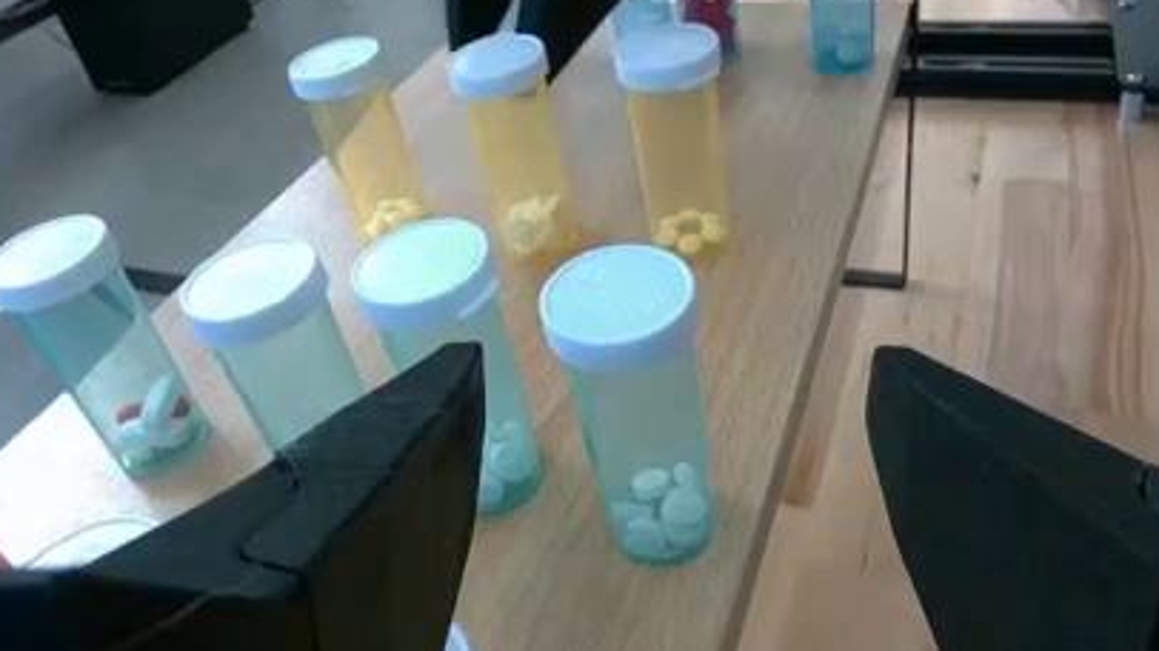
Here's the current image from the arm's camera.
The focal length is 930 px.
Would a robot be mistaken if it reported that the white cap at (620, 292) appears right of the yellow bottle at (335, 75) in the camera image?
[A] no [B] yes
[A]
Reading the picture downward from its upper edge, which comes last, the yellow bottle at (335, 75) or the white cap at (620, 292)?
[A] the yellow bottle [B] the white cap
[B]
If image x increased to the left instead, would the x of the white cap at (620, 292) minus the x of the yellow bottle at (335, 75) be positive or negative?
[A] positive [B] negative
[B]
